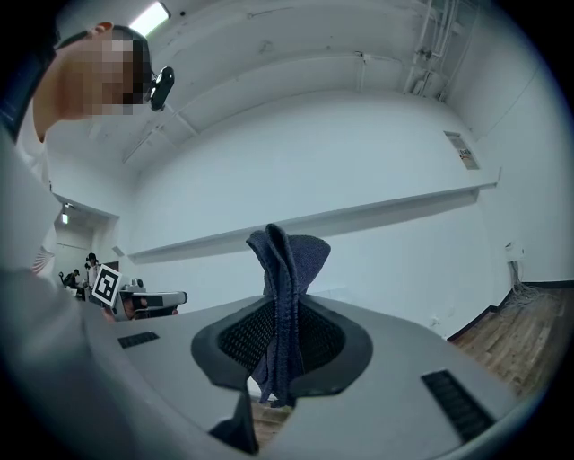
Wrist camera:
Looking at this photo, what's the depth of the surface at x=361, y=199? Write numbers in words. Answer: ninety-one centimetres
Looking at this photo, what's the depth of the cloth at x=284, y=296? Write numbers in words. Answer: nine centimetres
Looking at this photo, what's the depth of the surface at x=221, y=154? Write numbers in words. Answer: one hundred thirty-one centimetres
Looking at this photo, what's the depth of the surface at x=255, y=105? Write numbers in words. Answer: one hundred forty centimetres
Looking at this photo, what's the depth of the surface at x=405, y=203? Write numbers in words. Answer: ninety-seven centimetres
